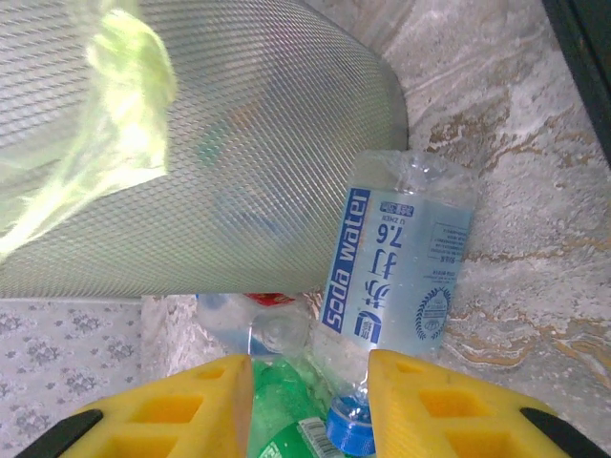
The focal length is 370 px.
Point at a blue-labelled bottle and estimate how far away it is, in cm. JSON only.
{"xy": [410, 200], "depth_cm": 16.7}
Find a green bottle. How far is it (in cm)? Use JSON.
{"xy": [291, 393], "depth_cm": 26.0}
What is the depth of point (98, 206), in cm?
16.4
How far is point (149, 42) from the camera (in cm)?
13.1
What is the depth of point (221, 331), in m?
0.315
